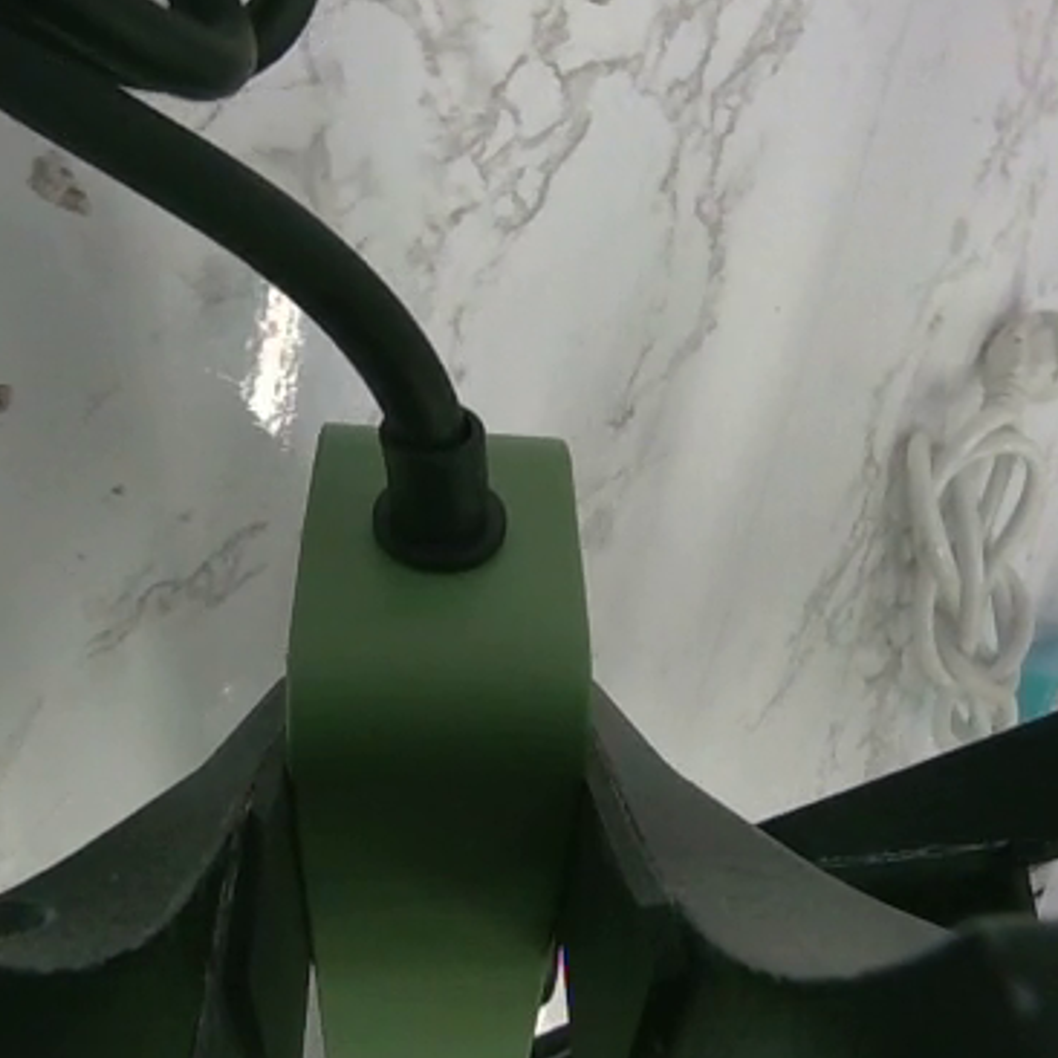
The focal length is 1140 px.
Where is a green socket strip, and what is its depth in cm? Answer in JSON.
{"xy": [437, 695], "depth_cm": 10.1}
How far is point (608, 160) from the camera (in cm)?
25.3
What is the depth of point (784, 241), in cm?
31.3
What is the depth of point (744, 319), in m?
0.311
